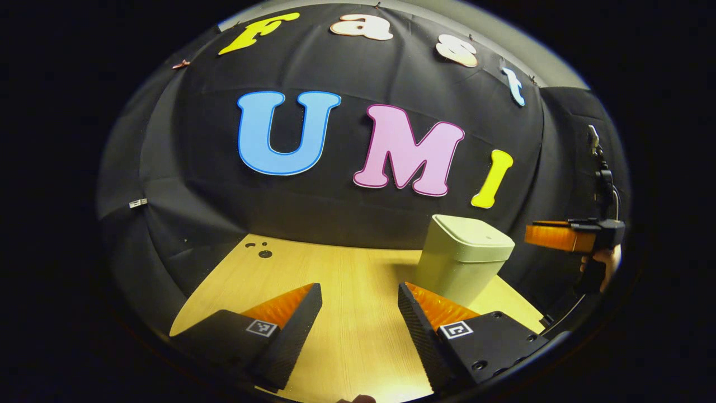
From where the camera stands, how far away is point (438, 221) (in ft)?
1.363

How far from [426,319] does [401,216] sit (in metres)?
0.558

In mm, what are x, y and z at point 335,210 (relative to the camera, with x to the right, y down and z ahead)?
(-83, 11, 599)

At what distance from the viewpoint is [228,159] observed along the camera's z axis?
455mm

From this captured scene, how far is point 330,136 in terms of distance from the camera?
481mm

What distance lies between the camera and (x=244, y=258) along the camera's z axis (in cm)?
50.1

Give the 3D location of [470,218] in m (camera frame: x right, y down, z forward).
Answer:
(0.468, 0.052, 0.653)

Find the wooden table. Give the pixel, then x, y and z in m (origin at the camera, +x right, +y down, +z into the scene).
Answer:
(335,280), at (-0.074, 0.253, 0.502)

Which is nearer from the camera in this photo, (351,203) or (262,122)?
(262,122)

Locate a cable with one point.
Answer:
(565, 315)

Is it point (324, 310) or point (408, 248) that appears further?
point (408, 248)

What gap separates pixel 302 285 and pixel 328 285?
77mm

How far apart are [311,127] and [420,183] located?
400 millimetres

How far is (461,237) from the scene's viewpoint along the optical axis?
31.1 cm

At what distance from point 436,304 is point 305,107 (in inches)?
22.00

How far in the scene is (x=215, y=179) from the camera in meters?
0.477

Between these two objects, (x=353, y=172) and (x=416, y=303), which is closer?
(x=416, y=303)

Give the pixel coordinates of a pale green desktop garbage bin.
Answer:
(462, 258)

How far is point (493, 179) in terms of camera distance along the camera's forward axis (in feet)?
1.903

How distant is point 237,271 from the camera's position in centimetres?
42.9
